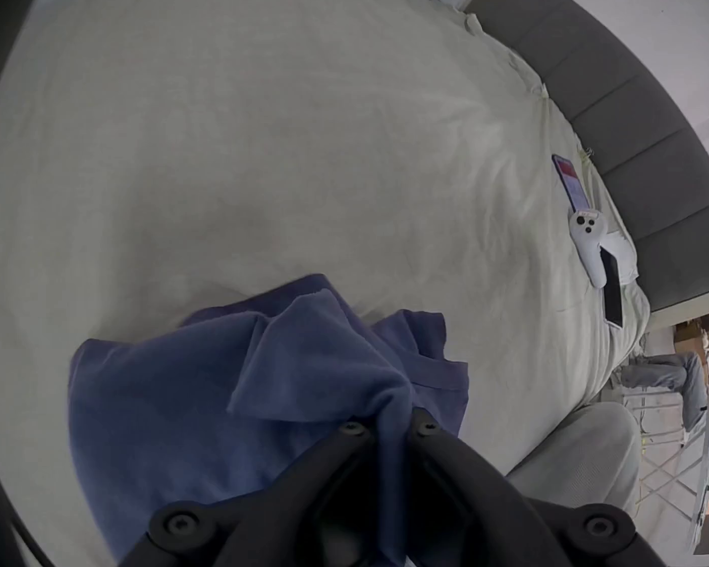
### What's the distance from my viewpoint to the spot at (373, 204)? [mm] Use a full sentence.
The distance from the camera to the spot at (373, 204) is 239 millimetres.

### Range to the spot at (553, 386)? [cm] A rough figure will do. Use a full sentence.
Along the camera's viewing axis, the spot at (553, 386) is 26 centimetres out.

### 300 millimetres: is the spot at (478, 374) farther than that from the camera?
no

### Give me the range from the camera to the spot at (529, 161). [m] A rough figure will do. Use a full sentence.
The spot at (529, 161) lies at roughly 0.37 metres from the camera.

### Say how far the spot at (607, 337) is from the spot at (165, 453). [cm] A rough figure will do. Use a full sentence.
A straight line from the spot at (607, 337) to the spot at (165, 453) would be 56 centimetres long.

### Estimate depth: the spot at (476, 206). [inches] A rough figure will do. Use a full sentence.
The spot at (476, 206) lies at roughly 11 inches from the camera.

